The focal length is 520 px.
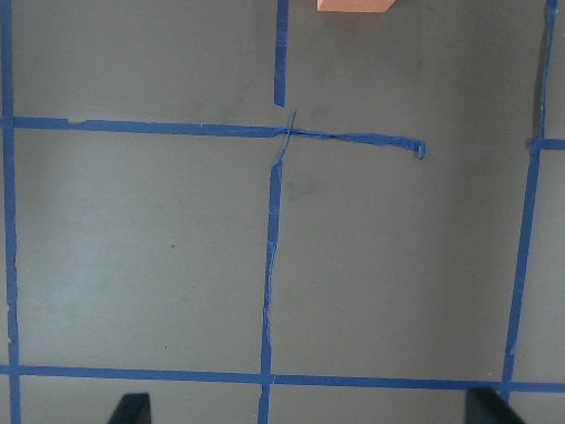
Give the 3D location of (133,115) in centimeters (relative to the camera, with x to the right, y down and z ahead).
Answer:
(-13.4, -8.7, 46.2)

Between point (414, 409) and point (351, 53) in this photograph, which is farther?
point (414, 409)

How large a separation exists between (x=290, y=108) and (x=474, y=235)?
210 millimetres

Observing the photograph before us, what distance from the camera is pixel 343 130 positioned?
0.471 metres

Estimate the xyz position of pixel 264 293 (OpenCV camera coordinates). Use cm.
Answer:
(-1.7, 7.8, 49.0)

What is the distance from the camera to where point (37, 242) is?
0.474 meters

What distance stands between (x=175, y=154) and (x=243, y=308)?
158mm

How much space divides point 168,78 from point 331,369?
0.314 metres

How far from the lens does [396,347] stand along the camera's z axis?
50.3cm

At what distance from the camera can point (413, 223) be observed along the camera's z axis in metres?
0.486

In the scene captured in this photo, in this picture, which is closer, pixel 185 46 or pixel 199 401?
pixel 185 46

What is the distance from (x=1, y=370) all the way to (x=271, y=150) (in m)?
0.337

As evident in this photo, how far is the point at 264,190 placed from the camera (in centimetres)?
47.6

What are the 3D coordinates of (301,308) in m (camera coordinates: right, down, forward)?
(0.018, 0.092, 0.493)

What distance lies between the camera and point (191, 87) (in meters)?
0.460

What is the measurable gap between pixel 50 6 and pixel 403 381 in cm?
47.7

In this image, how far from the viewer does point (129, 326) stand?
48.9 cm

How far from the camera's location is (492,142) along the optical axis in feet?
1.568

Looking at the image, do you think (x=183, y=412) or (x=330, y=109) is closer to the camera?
(x=330, y=109)

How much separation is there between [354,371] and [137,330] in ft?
0.704

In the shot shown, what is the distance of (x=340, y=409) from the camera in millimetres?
509
